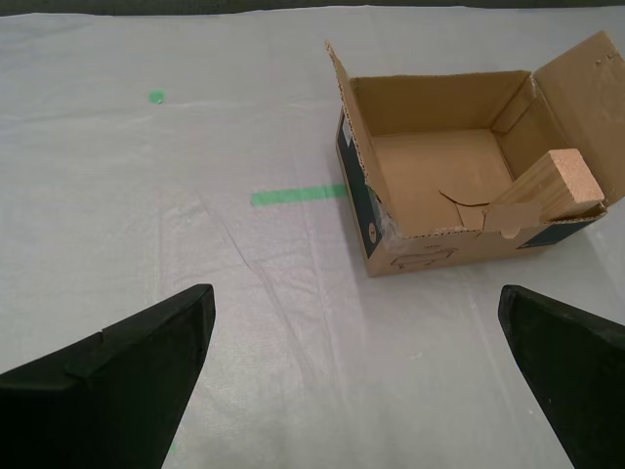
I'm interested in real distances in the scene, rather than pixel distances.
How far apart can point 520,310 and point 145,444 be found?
0.294 ft

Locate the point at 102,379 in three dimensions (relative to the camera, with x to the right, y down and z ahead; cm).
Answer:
(-3.5, 2.2, 6.0)

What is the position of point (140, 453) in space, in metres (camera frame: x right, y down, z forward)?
(-0.034, 0.041, 0.071)

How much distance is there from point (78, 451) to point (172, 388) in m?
0.03

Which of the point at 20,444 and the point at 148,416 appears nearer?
the point at 20,444

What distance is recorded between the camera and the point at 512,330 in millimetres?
100

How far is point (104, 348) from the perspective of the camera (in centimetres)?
6.7

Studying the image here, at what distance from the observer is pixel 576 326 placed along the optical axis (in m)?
0.08

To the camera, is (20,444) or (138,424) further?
(138,424)

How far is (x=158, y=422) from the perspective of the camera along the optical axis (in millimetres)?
78

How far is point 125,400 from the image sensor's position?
0.07 m

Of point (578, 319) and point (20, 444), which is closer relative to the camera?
point (20, 444)

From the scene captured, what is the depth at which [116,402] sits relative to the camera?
0.210 ft

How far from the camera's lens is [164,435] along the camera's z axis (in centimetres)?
8.0

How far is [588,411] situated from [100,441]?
0.293ft

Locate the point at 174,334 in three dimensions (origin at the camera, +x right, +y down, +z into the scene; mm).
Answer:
(-32, 21, 82)

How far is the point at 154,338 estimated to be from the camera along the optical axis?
75 mm

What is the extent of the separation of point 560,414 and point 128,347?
90 mm

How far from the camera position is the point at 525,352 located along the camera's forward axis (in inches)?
3.69
